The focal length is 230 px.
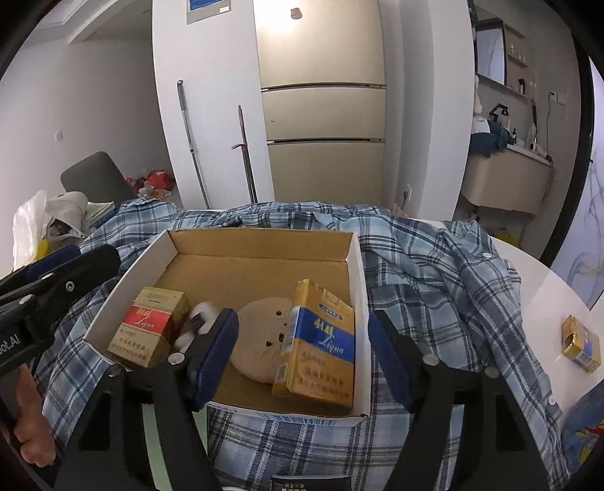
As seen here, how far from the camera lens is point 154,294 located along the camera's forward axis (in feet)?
0.657

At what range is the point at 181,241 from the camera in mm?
276

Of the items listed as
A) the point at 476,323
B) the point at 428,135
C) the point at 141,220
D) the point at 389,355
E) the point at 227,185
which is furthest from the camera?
the point at 227,185

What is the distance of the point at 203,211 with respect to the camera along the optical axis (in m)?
0.374

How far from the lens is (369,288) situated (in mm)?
231

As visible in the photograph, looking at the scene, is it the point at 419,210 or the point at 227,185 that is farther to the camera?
the point at 227,185

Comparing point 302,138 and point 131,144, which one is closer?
point 302,138

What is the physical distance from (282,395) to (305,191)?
1.027 meters

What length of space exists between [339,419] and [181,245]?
0.271 metres

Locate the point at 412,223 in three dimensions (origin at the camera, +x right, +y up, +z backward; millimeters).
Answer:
(137, 36, -262)

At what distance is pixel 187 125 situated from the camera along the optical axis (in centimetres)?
133.0

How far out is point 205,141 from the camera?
4.626ft

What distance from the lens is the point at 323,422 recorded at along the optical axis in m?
0.115

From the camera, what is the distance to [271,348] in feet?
0.546

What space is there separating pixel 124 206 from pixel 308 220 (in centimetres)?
39.1

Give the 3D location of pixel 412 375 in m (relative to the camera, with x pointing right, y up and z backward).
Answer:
(0.038, -0.042, -0.065)

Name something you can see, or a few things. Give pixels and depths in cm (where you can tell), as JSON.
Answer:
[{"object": "box", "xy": [125, 302], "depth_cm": 19.2}, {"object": "blue pack", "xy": [321, 344], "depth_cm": 14.7}, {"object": "table", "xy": [529, 272]}, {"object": "spread plaid shirt", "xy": [433, 272], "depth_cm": 22.3}]

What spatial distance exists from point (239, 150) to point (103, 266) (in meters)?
1.562
